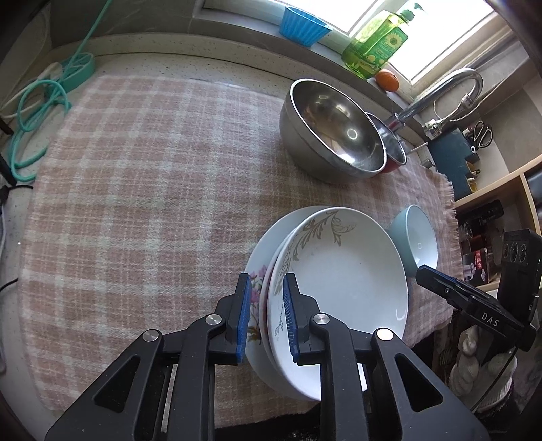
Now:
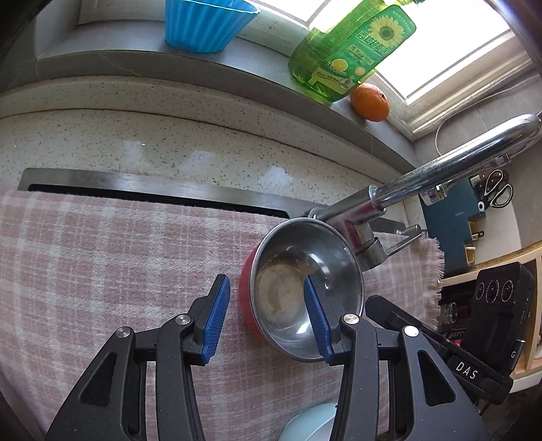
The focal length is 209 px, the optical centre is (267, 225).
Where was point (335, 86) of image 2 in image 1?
[369, 69]
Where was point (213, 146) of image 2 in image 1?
hidden
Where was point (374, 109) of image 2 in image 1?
[389, 83]
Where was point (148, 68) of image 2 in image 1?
[276, 46]
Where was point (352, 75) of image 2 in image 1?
[377, 63]
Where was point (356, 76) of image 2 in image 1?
[379, 64]
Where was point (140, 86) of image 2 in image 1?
[271, 55]
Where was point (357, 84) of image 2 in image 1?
[380, 69]
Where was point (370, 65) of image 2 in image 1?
[386, 58]
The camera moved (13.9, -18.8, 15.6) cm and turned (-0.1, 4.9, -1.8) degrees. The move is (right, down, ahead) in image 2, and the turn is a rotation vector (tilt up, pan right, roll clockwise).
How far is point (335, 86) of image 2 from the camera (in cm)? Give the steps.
In image 1: (369, 69)
Lens distortion: too large to triangulate
Depth by eye ≈ 22.3 cm
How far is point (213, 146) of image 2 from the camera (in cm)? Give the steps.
In image 1: hidden, so can't triangulate
Depth by eye ≈ 24.3 cm
